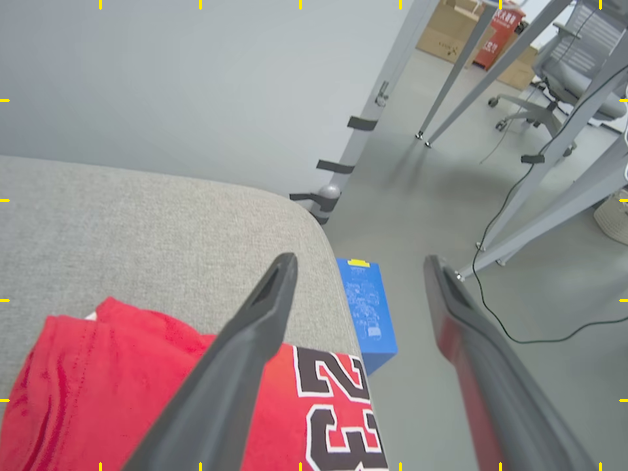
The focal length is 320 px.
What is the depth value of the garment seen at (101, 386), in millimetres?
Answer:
170
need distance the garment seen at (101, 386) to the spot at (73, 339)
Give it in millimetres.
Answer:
27
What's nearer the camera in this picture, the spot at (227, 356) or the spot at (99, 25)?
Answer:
spot at (227, 356)
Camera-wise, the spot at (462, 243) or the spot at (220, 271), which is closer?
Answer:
spot at (220, 271)
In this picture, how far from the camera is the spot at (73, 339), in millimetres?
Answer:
171
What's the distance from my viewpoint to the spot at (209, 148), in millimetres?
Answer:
516
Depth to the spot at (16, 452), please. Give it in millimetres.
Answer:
157
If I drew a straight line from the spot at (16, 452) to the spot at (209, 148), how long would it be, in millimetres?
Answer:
431
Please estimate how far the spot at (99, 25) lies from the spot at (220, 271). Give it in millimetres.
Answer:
318
